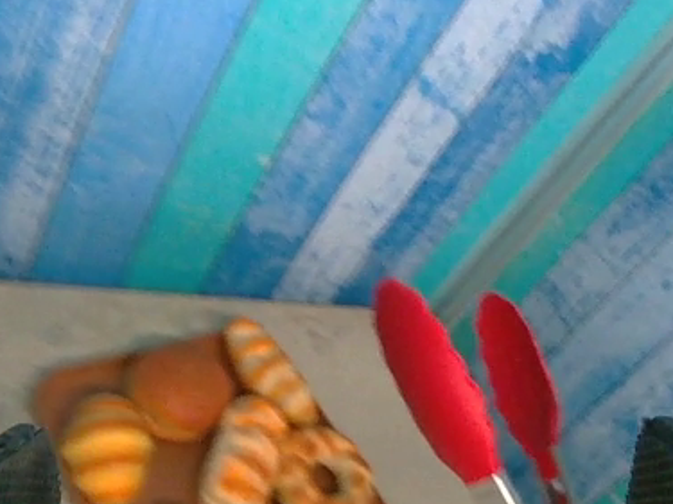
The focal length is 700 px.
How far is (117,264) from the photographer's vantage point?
2.384 feet

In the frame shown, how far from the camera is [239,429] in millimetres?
619

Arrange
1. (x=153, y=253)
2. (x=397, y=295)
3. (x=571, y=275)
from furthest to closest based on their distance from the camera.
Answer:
(x=571, y=275), (x=153, y=253), (x=397, y=295)

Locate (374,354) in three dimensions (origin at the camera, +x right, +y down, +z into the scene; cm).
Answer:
(4.6, 12.4, 86.3)

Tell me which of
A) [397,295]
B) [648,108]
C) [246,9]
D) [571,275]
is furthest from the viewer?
[571,275]

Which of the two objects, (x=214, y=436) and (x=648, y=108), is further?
(x=648, y=108)

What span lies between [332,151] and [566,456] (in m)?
0.453

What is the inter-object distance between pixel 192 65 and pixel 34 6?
0.437 ft

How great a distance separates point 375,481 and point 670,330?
34.9 cm

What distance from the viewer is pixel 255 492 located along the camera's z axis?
58.7cm

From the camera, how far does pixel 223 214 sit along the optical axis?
732 mm

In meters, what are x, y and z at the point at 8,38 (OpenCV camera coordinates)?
(-0.248, -0.161, 0.519)

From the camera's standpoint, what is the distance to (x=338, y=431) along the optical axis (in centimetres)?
70.4

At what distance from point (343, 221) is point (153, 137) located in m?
0.258

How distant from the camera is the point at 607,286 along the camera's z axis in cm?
81.3

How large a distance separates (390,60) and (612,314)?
0.394 meters

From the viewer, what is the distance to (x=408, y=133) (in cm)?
74.5

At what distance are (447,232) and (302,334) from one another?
23.1 cm

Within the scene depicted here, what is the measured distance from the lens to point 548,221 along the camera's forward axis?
89.0cm

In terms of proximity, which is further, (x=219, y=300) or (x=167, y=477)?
(x=219, y=300)

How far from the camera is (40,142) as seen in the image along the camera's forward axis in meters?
0.592

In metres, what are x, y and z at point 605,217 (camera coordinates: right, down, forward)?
(0.318, -0.041, 0.825)

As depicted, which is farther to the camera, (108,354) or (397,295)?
(108,354)
